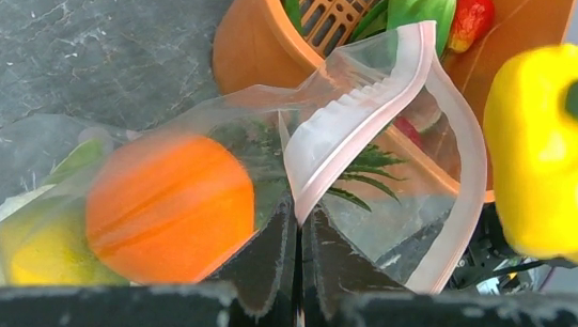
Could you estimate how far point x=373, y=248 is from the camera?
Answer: 487 millimeters.
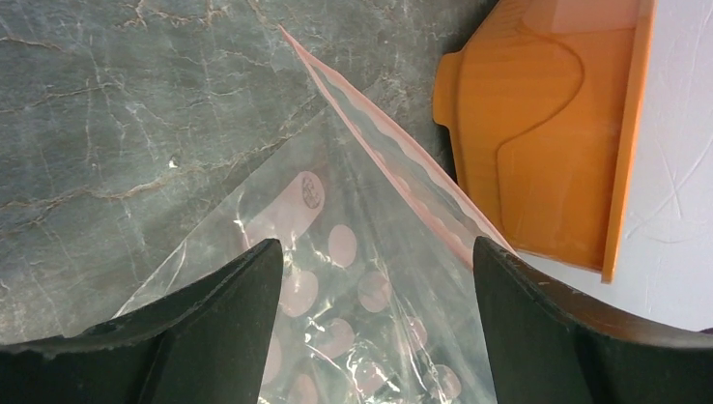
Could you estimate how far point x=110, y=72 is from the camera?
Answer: 158 millimeters.
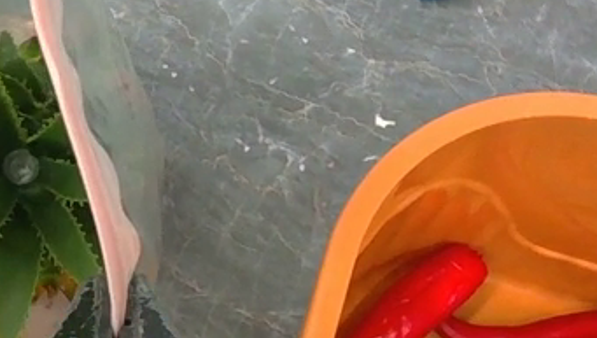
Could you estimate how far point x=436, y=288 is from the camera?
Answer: 346 millimeters.
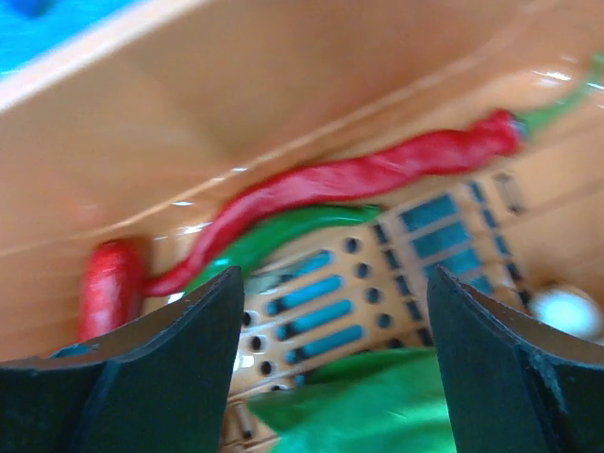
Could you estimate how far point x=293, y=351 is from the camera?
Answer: 245 millimeters.
